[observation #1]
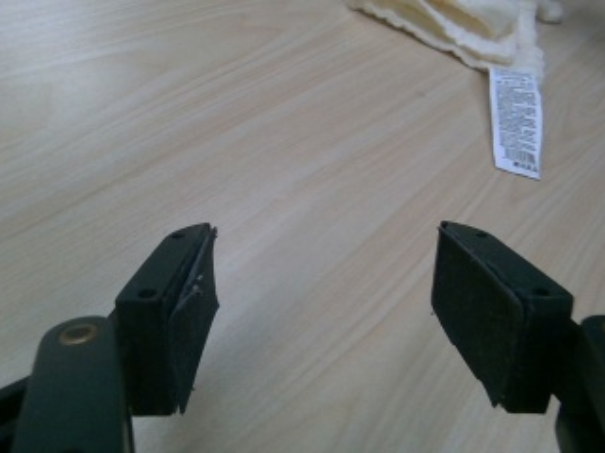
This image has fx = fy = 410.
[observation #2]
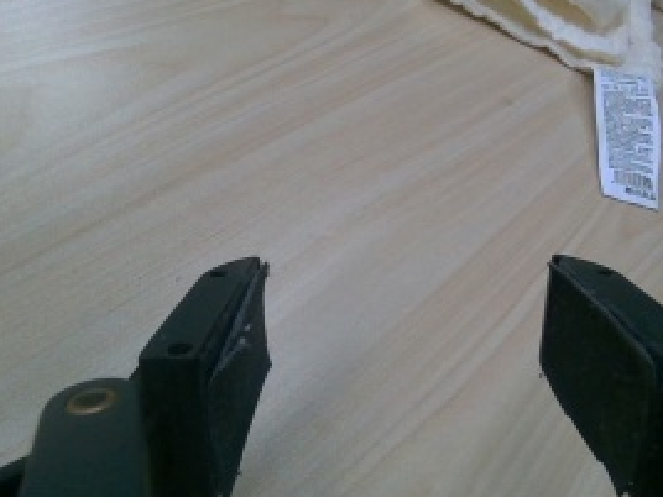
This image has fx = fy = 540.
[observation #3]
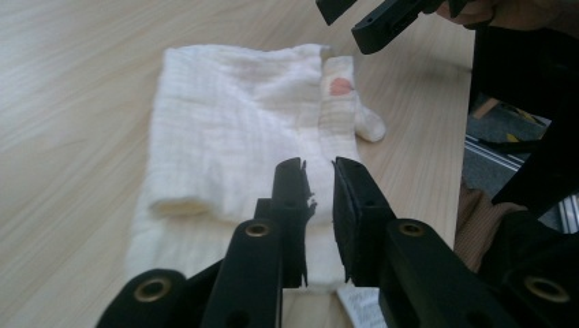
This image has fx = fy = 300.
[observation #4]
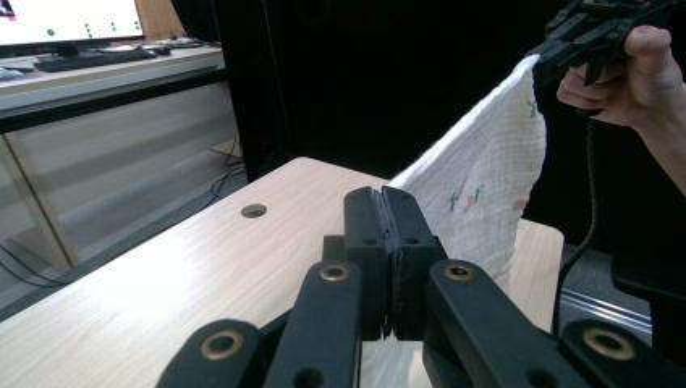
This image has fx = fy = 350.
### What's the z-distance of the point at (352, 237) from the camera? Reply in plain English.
Relative to the camera, the point at (352, 237) sits at a depth of 8.4 centimetres.

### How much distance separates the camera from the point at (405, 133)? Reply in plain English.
Relative to the camera, the point at (405, 133) sits at a depth of 140.5 centimetres.

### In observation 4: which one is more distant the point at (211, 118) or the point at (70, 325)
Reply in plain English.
Measured from the camera, the farther of the point at (211, 118) and the point at (70, 325) is the point at (211, 118).

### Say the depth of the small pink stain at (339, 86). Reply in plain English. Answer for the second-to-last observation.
From where the picture was taken, the small pink stain at (339, 86) is about 21.0 centimetres away.

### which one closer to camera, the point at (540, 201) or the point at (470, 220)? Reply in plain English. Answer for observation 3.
Of the point at (540, 201) and the point at (470, 220), the lower depth value goes to the point at (470, 220).

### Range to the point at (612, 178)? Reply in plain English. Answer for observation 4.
As far as I can tell, the point at (612, 178) is 120.0 centimetres from the camera.

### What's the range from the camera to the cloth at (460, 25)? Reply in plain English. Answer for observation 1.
Relative to the camera, the cloth at (460, 25) sits at a depth of 29.6 centimetres.

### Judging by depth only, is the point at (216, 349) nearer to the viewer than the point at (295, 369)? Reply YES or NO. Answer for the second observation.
YES

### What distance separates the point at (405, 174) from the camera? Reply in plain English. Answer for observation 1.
The depth of the point at (405, 174) is 21.1 centimetres.

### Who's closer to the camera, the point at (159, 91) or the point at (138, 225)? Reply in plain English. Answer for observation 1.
Checking the point at (159, 91) against the point at (138, 225), the one with less depth is the point at (138, 225).

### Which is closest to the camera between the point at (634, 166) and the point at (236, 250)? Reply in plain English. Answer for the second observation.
Checking the point at (634, 166) against the point at (236, 250), the one with less depth is the point at (236, 250).

